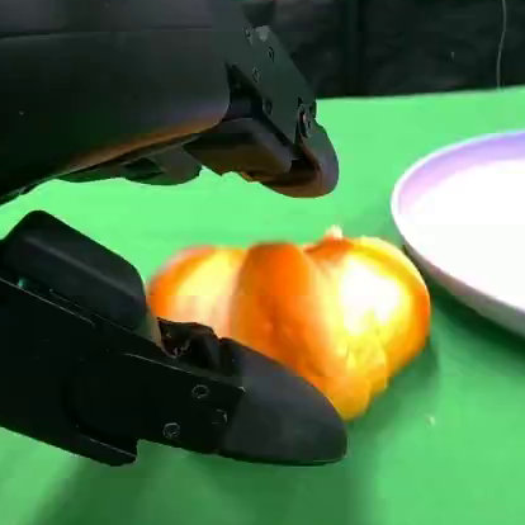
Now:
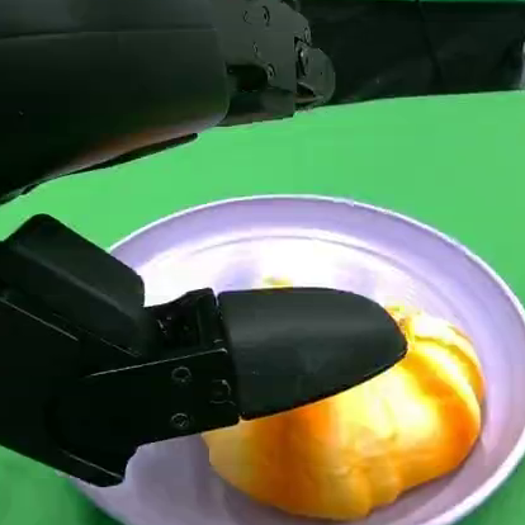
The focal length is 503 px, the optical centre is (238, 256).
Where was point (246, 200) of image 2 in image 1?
out of view
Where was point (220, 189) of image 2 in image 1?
hidden
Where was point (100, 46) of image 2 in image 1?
on the gripper
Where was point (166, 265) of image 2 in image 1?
[468, 183]
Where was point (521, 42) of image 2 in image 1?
out of view
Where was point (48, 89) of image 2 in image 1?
on the gripper
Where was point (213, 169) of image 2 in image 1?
[463, 128]
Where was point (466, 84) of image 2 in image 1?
out of view
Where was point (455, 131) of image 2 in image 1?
out of view
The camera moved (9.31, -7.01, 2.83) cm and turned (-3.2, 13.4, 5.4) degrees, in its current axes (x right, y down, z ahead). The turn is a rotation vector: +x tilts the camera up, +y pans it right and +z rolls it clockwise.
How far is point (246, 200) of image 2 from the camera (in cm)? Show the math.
Same point in image 1: out of view, so can't triangulate
Estimated depth ≈ 28.3 cm
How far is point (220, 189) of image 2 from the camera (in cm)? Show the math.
Same point in image 1: hidden, so can't triangulate
Estimated depth ≈ 36.9 cm
